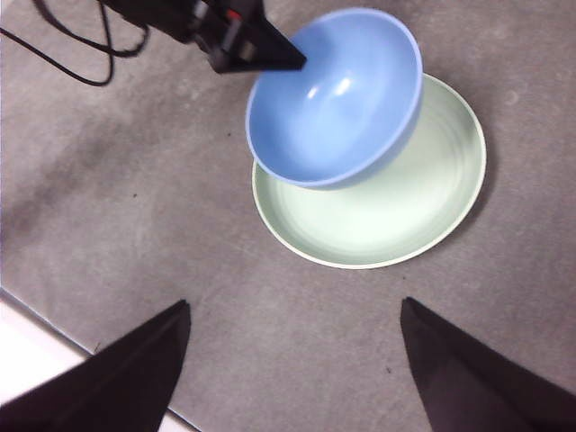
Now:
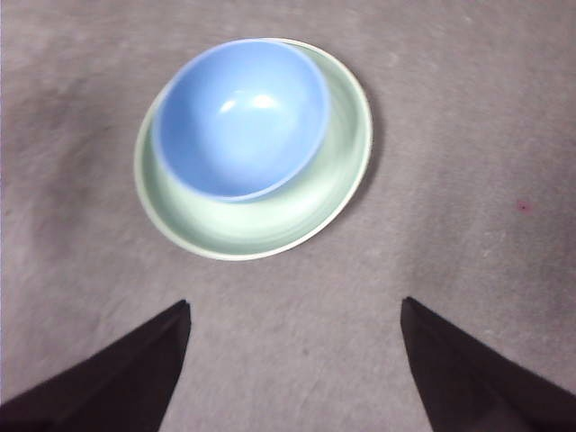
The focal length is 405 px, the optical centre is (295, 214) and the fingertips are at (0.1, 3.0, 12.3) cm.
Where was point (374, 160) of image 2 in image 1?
[483, 195]
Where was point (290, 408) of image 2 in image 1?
[366, 419]
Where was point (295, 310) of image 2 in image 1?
[383, 327]
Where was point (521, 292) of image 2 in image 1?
out of view
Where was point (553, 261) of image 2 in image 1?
out of view
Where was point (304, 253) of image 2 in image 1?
[398, 274]
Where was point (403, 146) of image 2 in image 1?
[516, 184]
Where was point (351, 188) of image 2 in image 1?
[458, 217]
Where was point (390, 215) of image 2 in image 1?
[494, 251]
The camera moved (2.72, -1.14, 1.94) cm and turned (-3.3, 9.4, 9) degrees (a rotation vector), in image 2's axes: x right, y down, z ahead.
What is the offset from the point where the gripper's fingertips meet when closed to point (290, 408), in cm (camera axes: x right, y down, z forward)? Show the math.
Same point in image 1: (366, 419)
Lens distortion: small
Corrected for the turn = (366, 419) rotated by (3.3, -9.4, -9) degrees = (326, 379)
Parallax in x = 326 - 290 = 36 px
Pixels from centre = 326 - 295 = 31 px
Depth = (focal length × move right - pixels from centre × move ahead) / parallax = (405 × 2.72 - 31 × 1.94) / 36 = (1101.6 - 60.14) / 36 = 1041.46 / 36 = 28.9 cm
Right of the camera = (x - centre x) × depth / focal length = (290 - 295) × 28.9 / 405 = -0.4 cm
Down from the camera = (y - centre y) × depth / focal length = (408 - 214) × 28.9 / 405 = 13.8 cm
From the fingertips = (right, down, depth) - fingertips = (-0.4, 13.8, 28.9) - (0.1, 3.0, 12.3) = (-0.5, 10.8, 16.6) cm
Between the fingers? no
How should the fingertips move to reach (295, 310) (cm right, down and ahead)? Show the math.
Same point in image 1: (383, 327)
Lens distortion: small
Corrected for the turn = (383, 327) rotated by (3.3, -9.4, -9) degrees = (329, 290)
Parallax in x = 329 - 295 = 34 px
Pixels from centre = 329 - 295 = 34 px
Depth = (focal length × move right - pixels from centre × move ahead) / parallax = (405 × 2.72 - 34 × 1.94) / 34 = (1101.6 - 65.96) / 34 = 1035.64 / 34 = 30.5 cm
Right of the camera = (x - centre x) × depth / focal length = (295 - 295) × 30.5 / 405 = 0.0 cm
Down from the camera = (y - centre y) × depth / focal length = (310 - 214) × 30.5 / 405 = 7.2 cm
From the fingertips = (right, down, depth) - fingertips = (0.0, 7.2, 30.5) - (0.1, 3.0, 12.3) = (-0.1, 4.2, 18.2) cm
Between the fingers? no
